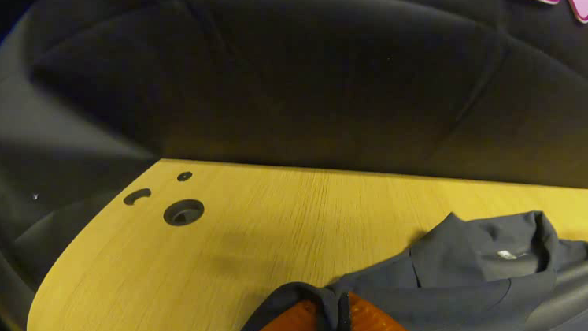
Let me know the depth of the spot at column 291, row 20. (Unit: m)
about 0.210 m
the depth at the spot at column 263, row 103 in m?
about 0.290 m
Next: the spot at column 395, row 272 or the spot at column 502, row 196, which is closer to the camera?
the spot at column 395, row 272
What is the distance between the camera and the spot at column 499, row 50 in m?
about 0.174 m
What's the depth of the spot at column 201, row 105 in this frame in m?
about 0.301 m
How far off is the spot at column 291, row 20 from the spot at column 201, row 105 in m?
about 0.161 m
How far apart are the spot at column 467, row 28 and the spot at column 395, row 272 in real space, point to point in m?
about 0.282 m
Give an estimate of the distance between the spot at column 263, row 103 and the spot at column 499, row 50. (Unit: m)
about 0.279 m
